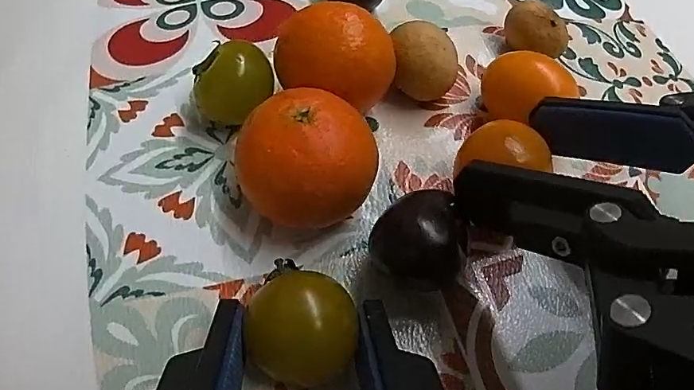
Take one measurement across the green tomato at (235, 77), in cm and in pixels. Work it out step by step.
Actual size ≈ 2.8 cm
Edge pixels: (200, 112), (263, 52)
Size in pixels = √((263 − 200)² + (112 − 52)²) = 87 px
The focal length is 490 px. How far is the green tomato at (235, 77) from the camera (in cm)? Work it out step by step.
Distance from the camera = focal length × actual size ÷ size in pixels = 490 × 2.8 ÷ 87 = 15.8 cm
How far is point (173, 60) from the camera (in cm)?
18.8
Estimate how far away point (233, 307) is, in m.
0.115
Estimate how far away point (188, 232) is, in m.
0.144
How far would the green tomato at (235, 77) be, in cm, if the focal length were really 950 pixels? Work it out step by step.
Distance from the camera = focal length × actual size ÷ size in pixels = 950 × 2.8 ÷ 87 = 30.6 cm
